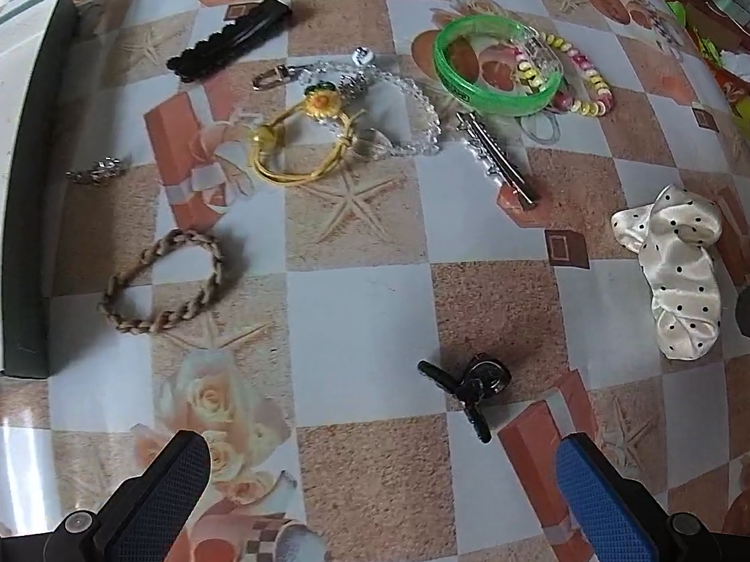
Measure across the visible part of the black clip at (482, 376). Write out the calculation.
Physical span ≈ 2.2 cm
Edge pixels: (457, 399), (499, 361)
Span in pixels = √((499 - 457)² + (399 - 361)²) = 57 px
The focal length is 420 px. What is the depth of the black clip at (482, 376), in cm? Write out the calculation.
Distance from the camera = focal length × physical span / span in pixels = 420 × 2.2 / 57 = 16.2 cm
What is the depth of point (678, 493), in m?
0.173
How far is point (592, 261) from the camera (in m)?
0.193
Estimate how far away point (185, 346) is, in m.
0.163
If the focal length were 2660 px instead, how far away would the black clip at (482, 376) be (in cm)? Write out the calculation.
Distance from the camera = focal length × physical span / span in pixels = 2660 × 2.2 / 57 = 102.7 cm
